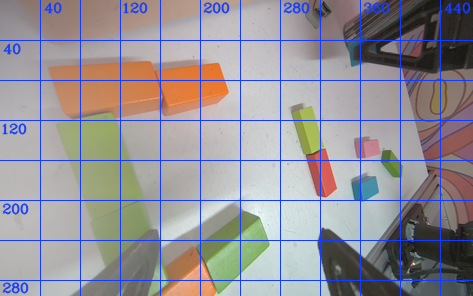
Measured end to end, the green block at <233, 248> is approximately 5.9 centimetres.
